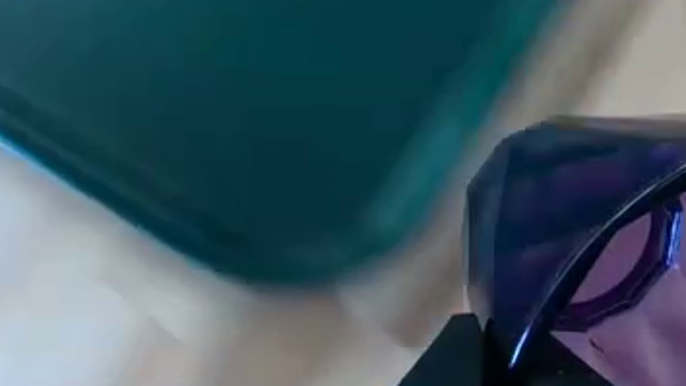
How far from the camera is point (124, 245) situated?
274mm

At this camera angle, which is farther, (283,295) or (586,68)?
(586,68)

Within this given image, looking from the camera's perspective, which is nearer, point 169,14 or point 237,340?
point 237,340

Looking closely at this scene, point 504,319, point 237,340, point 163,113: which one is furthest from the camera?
point 163,113

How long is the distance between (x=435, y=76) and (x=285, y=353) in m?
0.14

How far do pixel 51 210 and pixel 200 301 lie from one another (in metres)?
0.07

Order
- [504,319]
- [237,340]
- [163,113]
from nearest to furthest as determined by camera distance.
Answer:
[504,319] → [237,340] → [163,113]

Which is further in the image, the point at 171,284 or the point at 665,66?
the point at 665,66

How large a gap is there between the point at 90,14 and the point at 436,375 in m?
0.27

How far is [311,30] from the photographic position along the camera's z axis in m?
0.30

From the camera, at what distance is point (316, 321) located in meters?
0.26

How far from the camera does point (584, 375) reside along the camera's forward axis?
7.6cm

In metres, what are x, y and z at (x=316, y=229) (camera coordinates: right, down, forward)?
(-0.010, 0.016, 0.272)

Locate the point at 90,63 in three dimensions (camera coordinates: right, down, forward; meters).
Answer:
(-0.108, -0.056, 0.295)

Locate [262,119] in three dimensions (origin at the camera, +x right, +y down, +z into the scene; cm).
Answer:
(-3.4, -3.2, 28.7)

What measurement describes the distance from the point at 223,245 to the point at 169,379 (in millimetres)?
57

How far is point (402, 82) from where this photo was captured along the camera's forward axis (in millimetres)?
291

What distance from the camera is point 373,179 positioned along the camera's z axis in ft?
0.91

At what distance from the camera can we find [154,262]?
27.1 centimetres

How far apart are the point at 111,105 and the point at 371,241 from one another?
0.13 meters

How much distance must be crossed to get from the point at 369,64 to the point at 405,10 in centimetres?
3.3

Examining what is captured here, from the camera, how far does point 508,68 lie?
292 mm

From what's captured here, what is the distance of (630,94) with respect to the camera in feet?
0.95
